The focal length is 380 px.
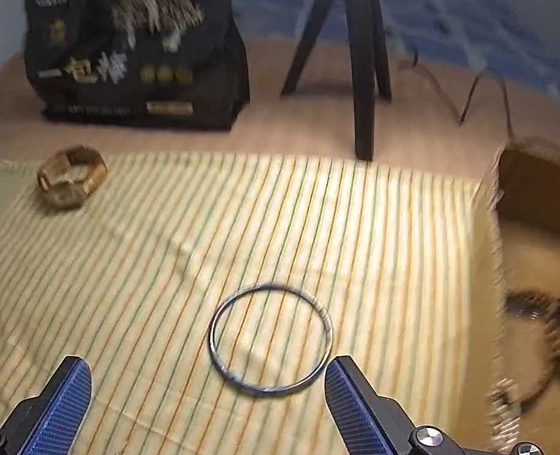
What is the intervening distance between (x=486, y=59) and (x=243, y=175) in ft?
1.63

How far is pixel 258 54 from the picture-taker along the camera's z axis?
0.44 m

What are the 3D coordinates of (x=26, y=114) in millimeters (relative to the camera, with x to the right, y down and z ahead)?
(-300, -148, 371)

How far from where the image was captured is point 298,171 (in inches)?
11.26

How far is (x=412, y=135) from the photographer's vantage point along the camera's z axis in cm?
33.5

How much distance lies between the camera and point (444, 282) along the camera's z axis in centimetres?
22.5

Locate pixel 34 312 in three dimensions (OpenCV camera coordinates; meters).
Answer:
(-0.160, 0.055, 0.206)

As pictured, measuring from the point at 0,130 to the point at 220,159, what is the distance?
0.975 ft

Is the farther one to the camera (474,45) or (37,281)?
(474,45)

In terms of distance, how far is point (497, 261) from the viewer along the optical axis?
162 millimetres

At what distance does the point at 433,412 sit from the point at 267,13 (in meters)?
0.62

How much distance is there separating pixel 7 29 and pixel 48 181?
1.397 ft

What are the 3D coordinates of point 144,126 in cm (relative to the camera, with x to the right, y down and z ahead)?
(-12.6, -9.9, 33.7)

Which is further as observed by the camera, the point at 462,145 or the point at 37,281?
the point at 462,145

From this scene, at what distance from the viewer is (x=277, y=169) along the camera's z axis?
0.943 feet

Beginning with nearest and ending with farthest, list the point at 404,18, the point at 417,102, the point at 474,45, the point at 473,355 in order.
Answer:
the point at 473,355
the point at 417,102
the point at 474,45
the point at 404,18

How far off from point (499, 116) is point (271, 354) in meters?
0.37

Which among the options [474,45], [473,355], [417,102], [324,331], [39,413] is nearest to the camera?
[39,413]

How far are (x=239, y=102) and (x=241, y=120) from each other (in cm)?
1.7

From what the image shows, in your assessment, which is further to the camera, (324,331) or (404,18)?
(404,18)

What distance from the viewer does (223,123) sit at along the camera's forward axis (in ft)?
1.07

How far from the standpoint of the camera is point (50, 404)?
71mm

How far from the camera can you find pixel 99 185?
11.09 inches
